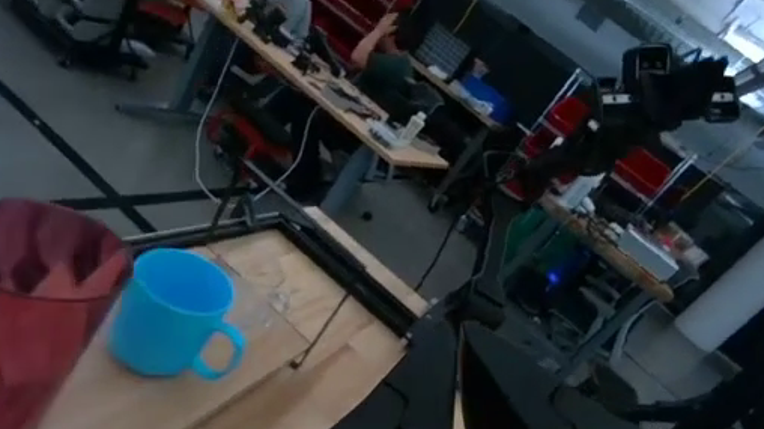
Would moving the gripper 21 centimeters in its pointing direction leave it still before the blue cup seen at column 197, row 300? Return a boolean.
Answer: true
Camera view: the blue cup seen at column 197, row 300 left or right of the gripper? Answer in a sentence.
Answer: In this image, the blue cup seen at column 197, row 300 sits on the gripper's left.
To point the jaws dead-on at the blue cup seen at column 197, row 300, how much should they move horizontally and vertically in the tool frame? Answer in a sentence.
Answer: The sideways and vertical offset from the gripper's axis to the blue cup seen at column 197, row 300 is 22.1 centimeters left and 13.6 centimeters down.
